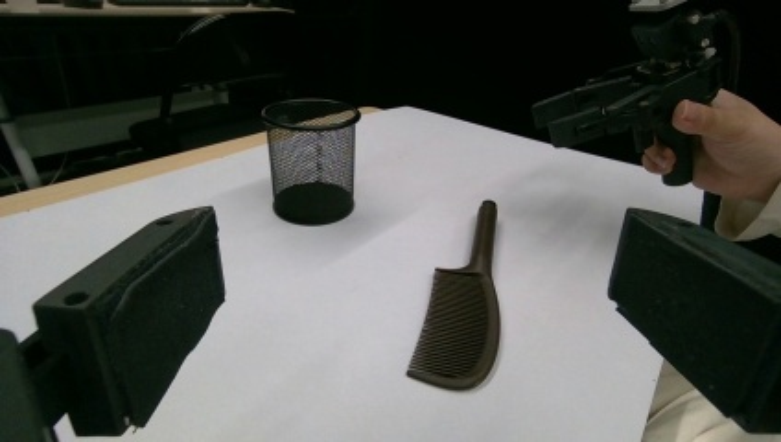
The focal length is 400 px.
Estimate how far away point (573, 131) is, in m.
0.33
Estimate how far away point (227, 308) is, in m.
0.28
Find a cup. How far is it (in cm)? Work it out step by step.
Location: (326, 181)
Edge pixels: (311, 98), (311, 223)
Span in the image = 223 − 98 = 125 px
Physical span ≈ 12.6 cm
Depth = focal length × physical span / span in the image = 400 × 12.6 / 125 = 40.3 cm
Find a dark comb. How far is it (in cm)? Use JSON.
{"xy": [457, 347], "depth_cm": 26.3}
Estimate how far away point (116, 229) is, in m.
0.36
